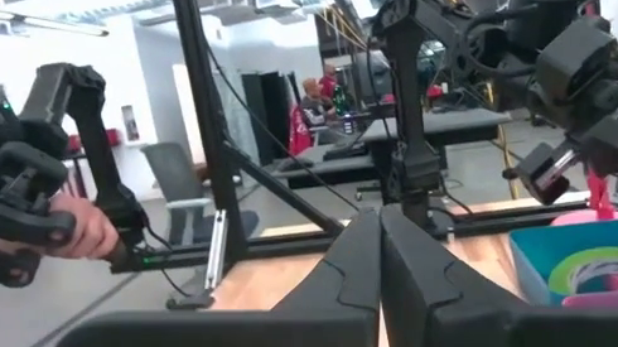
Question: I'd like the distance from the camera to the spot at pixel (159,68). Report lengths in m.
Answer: approximately 5.114m

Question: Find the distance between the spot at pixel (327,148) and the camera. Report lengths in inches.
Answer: approximately 69.1in

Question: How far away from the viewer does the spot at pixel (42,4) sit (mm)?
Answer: approximately 4694mm

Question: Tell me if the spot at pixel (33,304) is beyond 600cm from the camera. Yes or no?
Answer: no

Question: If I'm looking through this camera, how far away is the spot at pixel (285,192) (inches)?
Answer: approximately 30.8in

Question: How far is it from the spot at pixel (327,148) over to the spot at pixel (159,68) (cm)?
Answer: approximately 403.9cm

